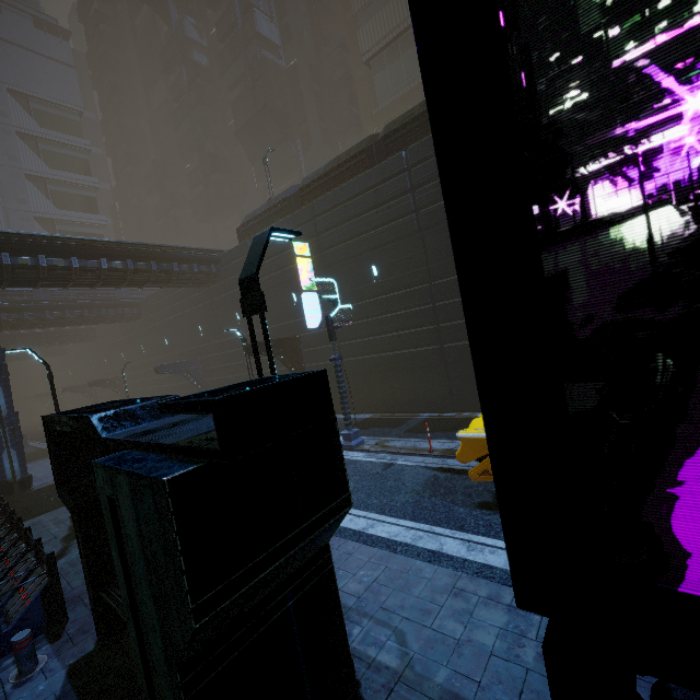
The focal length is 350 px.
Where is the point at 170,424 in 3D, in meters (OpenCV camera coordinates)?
(-2.07, 0.86, 4.03)

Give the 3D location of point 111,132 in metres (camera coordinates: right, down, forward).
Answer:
(-41.33, -37.55, 60.53)

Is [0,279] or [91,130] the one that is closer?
[0,279]

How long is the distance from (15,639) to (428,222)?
16413 millimetres

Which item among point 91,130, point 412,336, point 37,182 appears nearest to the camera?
point 412,336

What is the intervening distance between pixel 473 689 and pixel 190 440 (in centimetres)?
419

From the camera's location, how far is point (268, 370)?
2380 centimetres

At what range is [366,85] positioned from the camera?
36.3 m

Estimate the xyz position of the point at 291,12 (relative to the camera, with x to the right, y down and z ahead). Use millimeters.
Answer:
(-6233, -35941, 37281)

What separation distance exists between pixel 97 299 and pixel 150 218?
1440 inches

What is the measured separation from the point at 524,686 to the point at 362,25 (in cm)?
4458

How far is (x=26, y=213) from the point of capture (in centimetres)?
4859

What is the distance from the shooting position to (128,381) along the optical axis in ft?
132

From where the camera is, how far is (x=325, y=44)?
133 feet

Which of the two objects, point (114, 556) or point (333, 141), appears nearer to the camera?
point (114, 556)

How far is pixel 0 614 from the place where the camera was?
6.64m

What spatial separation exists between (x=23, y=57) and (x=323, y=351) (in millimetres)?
69191

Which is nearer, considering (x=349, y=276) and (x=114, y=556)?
(x=114, y=556)

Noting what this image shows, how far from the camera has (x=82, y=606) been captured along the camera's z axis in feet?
22.2

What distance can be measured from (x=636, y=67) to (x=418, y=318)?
1528cm

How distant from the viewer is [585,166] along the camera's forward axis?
1.18m

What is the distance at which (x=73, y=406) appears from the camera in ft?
189

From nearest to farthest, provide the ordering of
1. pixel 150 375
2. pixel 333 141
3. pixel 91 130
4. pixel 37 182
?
pixel 150 375
pixel 333 141
pixel 37 182
pixel 91 130
